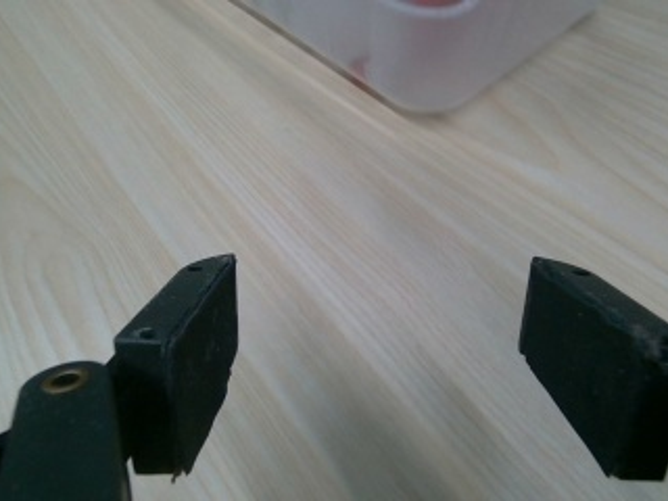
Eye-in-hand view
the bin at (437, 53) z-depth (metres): 0.167
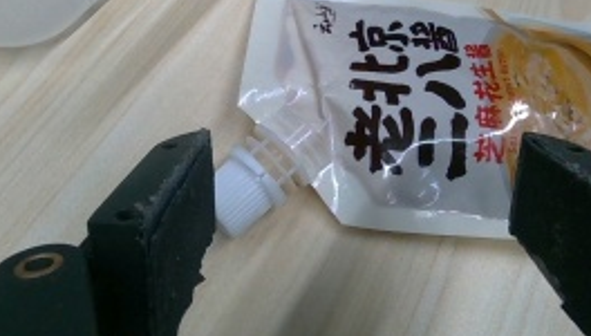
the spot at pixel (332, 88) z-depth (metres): 0.143
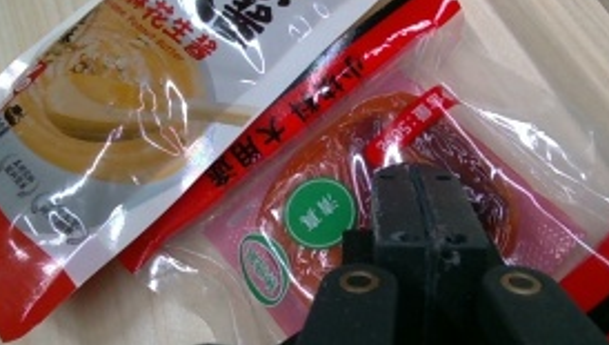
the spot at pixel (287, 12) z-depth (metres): 0.146
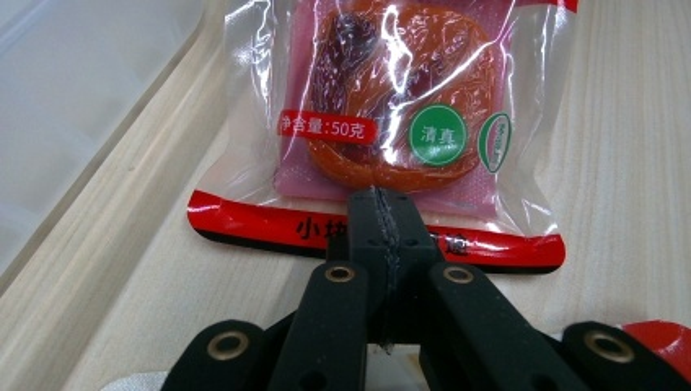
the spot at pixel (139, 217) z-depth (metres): 0.113
